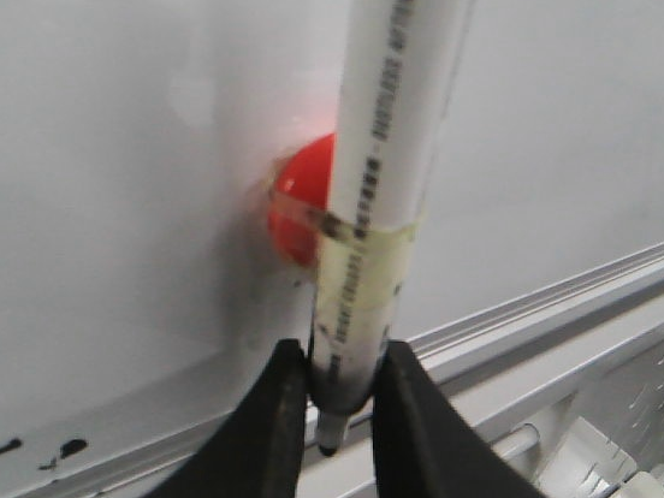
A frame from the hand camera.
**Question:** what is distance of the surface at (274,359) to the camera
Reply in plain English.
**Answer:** Depth: 10.3 centimetres.

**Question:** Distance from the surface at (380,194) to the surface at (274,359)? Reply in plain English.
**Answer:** Roughly 3.9 centimetres in a straight line.

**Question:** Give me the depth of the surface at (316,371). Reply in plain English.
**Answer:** It's 10.6 centimetres away.

